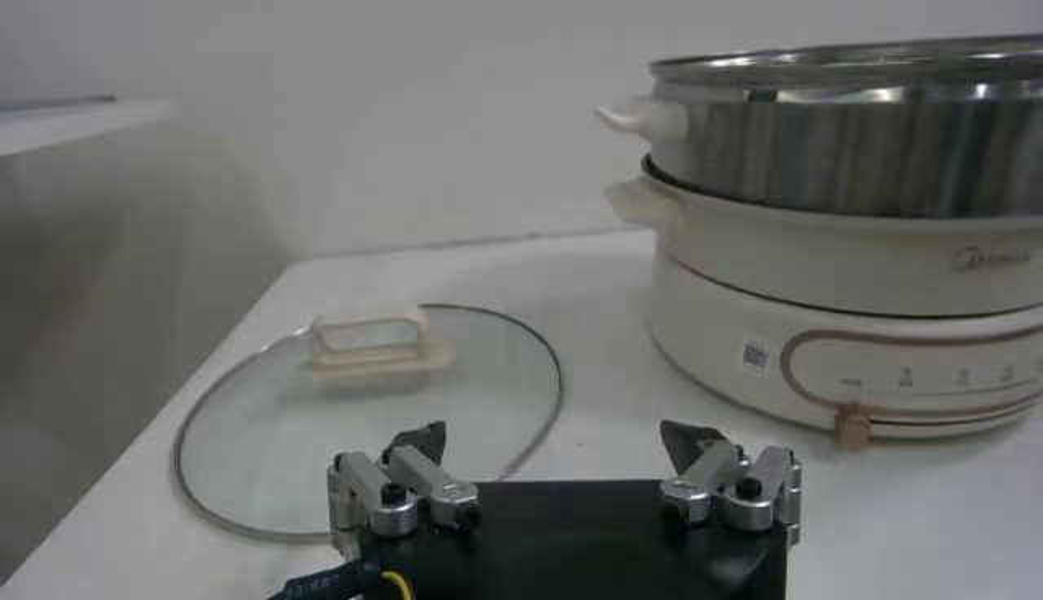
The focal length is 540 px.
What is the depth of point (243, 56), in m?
0.604
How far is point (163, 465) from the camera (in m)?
0.360
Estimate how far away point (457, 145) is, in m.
0.670
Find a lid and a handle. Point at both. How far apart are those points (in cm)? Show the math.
Lid: at (349, 383), depth ≈ 43.4 cm
Handle: at (649, 118), depth ≈ 33.4 cm
Gap in the image plane ≈ 28.5 cm
Depth gap = 43.4 - 33.4 = 10.0 cm
Distance = √(gap in the image plane² + depth gap²) = √(28.5² + 10.0²) = 30.2 cm
